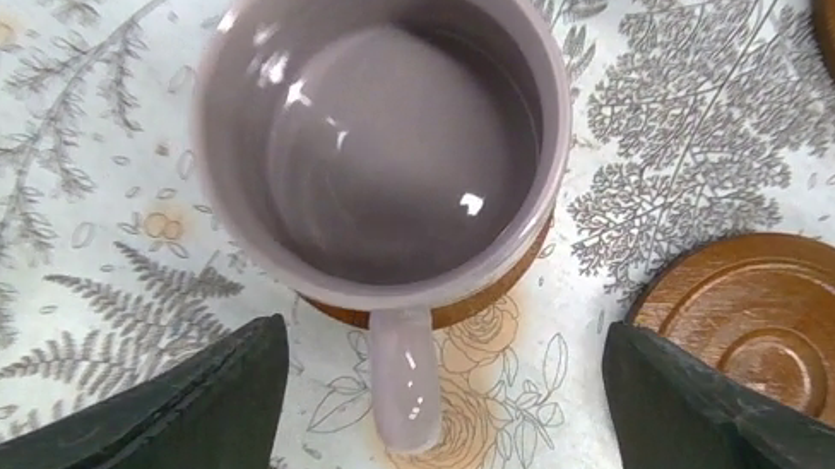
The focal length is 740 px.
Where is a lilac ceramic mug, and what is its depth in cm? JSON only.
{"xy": [384, 103], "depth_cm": 20.5}
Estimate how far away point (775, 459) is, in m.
0.08
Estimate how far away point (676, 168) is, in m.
0.27
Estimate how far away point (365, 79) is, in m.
0.20
